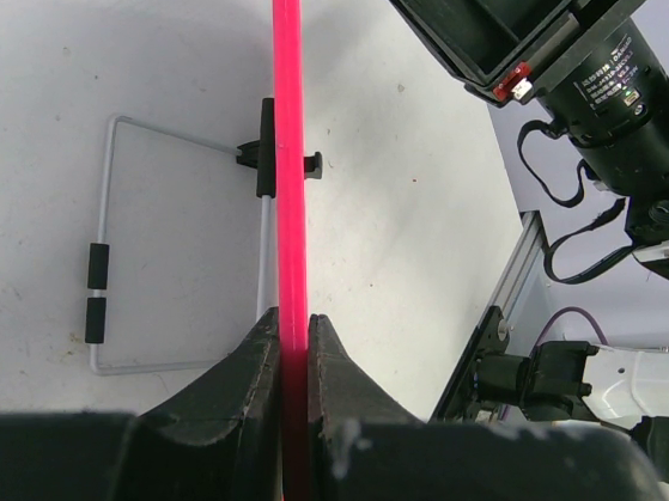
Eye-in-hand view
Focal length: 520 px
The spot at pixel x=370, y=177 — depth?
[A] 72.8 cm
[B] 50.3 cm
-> B
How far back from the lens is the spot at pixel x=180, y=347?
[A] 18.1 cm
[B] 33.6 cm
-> B
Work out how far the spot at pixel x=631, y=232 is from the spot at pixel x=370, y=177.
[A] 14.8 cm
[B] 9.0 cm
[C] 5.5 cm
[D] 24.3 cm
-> D
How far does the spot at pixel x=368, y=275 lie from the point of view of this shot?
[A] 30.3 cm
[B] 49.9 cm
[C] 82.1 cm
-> B
